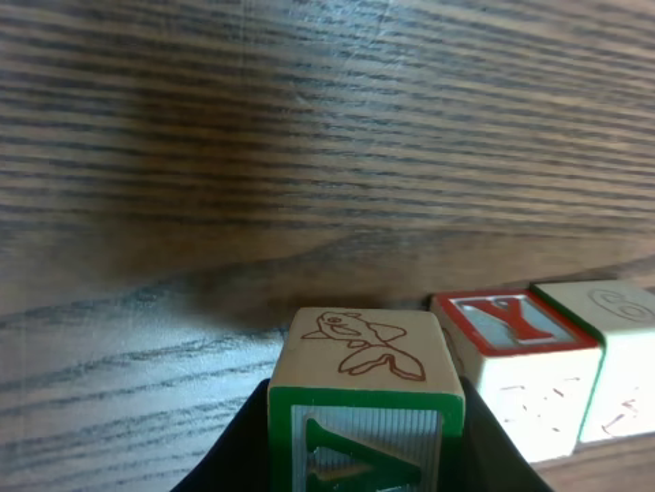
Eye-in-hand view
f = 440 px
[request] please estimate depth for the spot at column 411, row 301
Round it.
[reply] 4 in
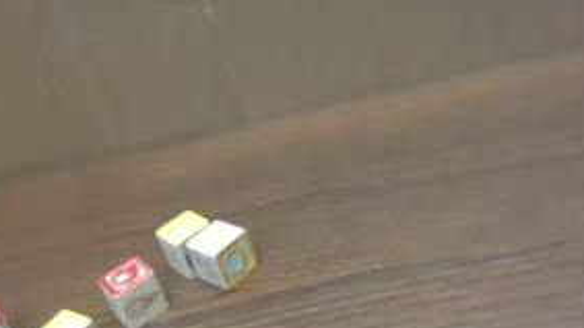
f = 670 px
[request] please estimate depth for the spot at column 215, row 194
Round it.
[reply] 22 in
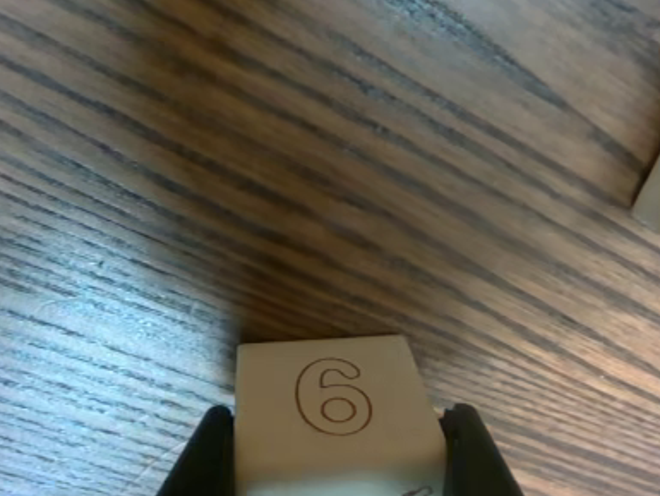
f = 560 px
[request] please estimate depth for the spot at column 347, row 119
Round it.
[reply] 3 in
